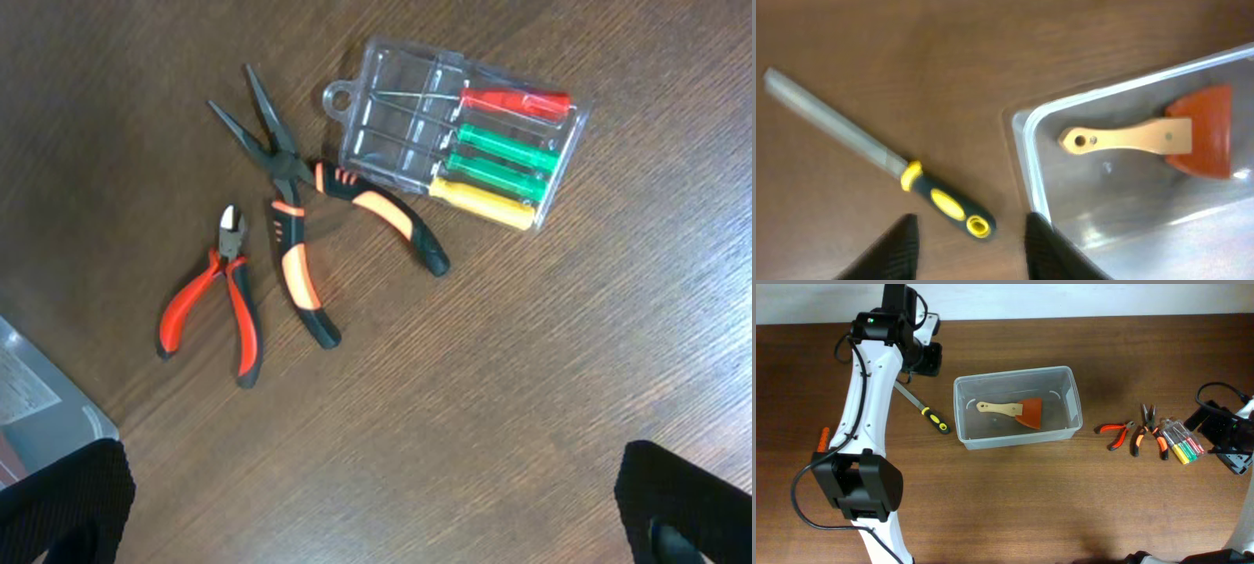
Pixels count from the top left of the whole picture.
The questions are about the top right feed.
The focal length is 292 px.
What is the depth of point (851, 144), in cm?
27.6
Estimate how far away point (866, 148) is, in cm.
27.8
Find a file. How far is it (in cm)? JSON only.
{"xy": [855, 136], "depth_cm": 27.6}
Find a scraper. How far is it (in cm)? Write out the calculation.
Position in the image: (1152, 136)
Endpoints: (1066, 129), (1230, 131)
Span in the image = √((1230 − 1066)² + (131 − 129)²) = 164 px
Real span ≈ 16.7 cm
Depth = focal length × real span / span in the image = 292 × 16.7 / 164 = 29.7 cm
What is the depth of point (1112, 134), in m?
0.278
